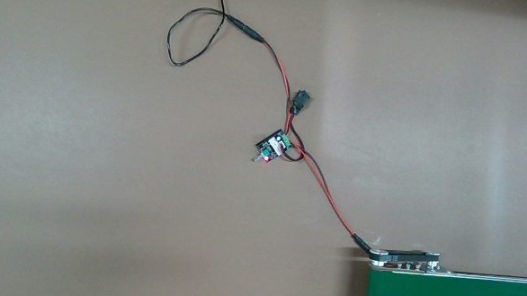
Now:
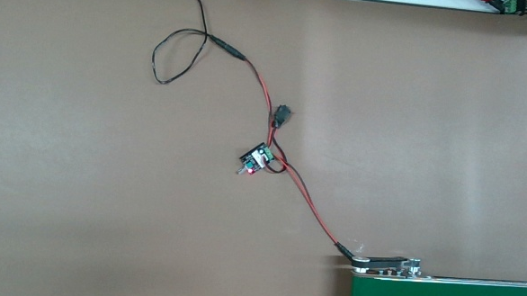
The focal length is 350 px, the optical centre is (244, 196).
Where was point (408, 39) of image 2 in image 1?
[436, 23]
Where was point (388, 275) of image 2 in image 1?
[407, 269]
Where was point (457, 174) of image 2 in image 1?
[480, 166]
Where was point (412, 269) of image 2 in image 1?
[431, 263]
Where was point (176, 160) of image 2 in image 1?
[190, 146]
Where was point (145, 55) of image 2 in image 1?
[160, 35]
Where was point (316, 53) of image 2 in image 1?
[338, 36]
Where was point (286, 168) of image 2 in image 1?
[303, 156]
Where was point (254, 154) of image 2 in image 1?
[271, 141]
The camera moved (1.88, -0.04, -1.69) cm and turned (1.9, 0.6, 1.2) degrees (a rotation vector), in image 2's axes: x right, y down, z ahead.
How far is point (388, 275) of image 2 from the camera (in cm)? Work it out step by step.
Match in image 1: (407, 269)
Lens distortion: small
Without the rotation = (407, 269) rotated by (-1.9, -0.6, -1.2) degrees = (405, 277)
Parallax in x = 405 - 388 = 17 px
Pixels from centre = 405 - 244 = 161 px
Depth = (focal length * move right - pixels from centre * move ahead) / parallax = (350 * 1.88 - 161 * (-1.69)) / 17 = (658 - (-272.09)) / 17 = 930.09 / 17 = 54.7 cm
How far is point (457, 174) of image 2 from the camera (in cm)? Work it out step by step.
Match in image 1: (480, 166)
Lens distortion: small
Without the rotation = (480, 166) rotated by (-1.9, -0.6, -1.2) degrees = (474, 173)
Parallax in x = 474 - 457 = 17 px
Pixels from centre = 474 - 244 = 230 px
Depth = (focal length * move right - pixels from centre * move ahead) / parallax = (350 * 1.88 - 230 * (-1.69)) / 17 = (658 - (-388.7)) / 17 = 1046.7 / 17 = 61.6 cm
